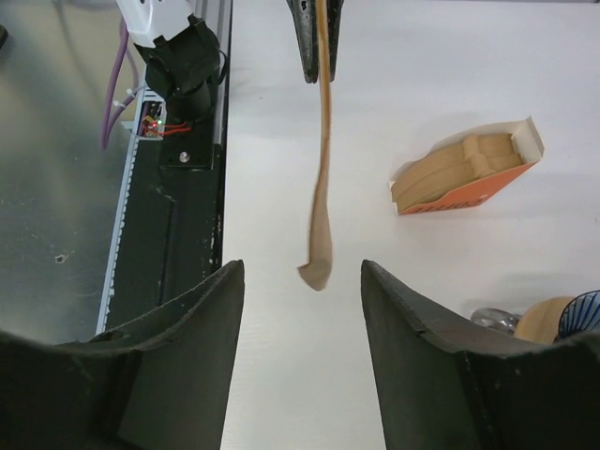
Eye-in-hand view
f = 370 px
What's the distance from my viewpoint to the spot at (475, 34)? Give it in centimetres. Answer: 65
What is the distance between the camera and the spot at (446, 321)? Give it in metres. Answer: 0.08
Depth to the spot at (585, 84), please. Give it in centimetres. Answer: 62
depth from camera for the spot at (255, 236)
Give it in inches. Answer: 19
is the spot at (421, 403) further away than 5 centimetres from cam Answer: yes
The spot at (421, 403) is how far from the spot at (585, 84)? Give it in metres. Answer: 0.76
